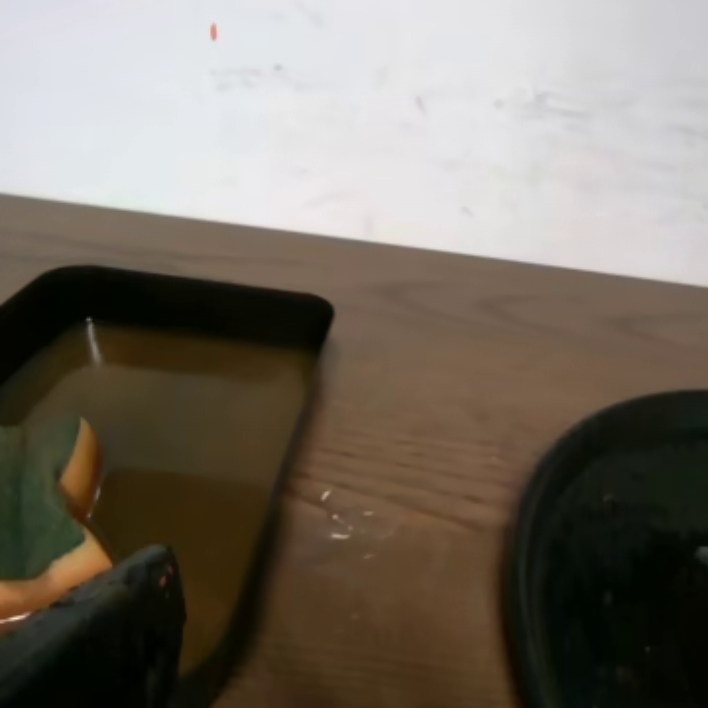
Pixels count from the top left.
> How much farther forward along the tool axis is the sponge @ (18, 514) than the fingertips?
about 0.131 m
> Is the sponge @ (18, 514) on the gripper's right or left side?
left
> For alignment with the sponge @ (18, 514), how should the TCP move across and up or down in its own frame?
0.167 m to the left and 0.098 m down
